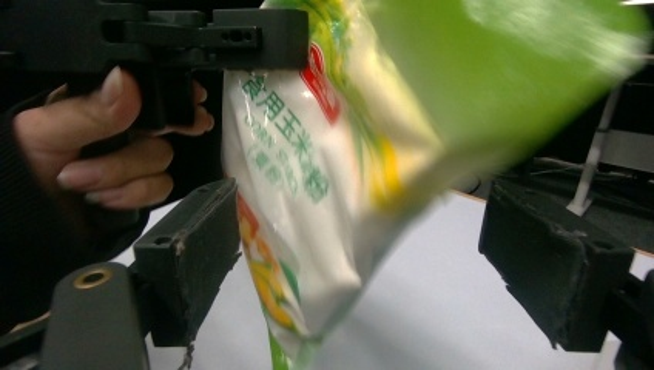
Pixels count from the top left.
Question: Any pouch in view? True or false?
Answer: true

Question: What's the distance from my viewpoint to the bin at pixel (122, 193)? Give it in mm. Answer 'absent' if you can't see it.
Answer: absent

